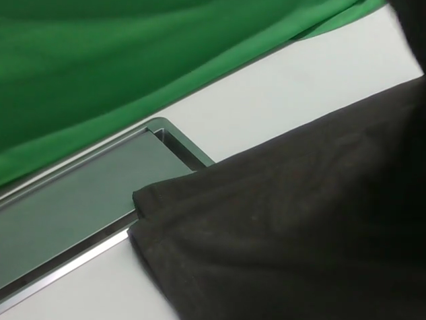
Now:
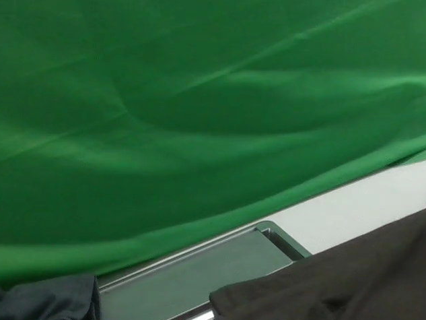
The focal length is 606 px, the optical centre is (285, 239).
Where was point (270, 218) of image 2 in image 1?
[163, 114]
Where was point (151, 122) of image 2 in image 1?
out of view
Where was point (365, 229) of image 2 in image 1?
[270, 126]
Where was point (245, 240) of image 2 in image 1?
[135, 144]
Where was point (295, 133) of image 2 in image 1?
[182, 10]
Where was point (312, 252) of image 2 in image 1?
[214, 158]
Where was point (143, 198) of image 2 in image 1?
[4, 107]
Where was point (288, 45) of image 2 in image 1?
out of view
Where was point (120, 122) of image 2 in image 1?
out of view
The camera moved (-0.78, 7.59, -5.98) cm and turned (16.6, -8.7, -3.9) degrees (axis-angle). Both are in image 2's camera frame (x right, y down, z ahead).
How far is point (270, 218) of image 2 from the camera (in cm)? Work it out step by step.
Match in image 1: (163, 114)
Lens distortion: small
With the camera's turn undone = (163, 114) rotated by (-16.6, 8.7, 3.9) degrees = (261, 288)
Shift in y = 288 − 218 = 70 px
Pixels from centre = 288 − 239 = 49 px
Depth = (focal length × move down − pixels from centre × move ahead) ÷ shift = (606 × 7.59 − 49 × (-5.98)) ÷ 70 = (4599.54 − (-293.02)) ÷ 70 = 4892.56 ÷ 70 = 69.9 cm
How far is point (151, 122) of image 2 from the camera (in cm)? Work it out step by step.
Match in image 1: out of view, so can't triangulate
Depth ≈ 60.4 cm
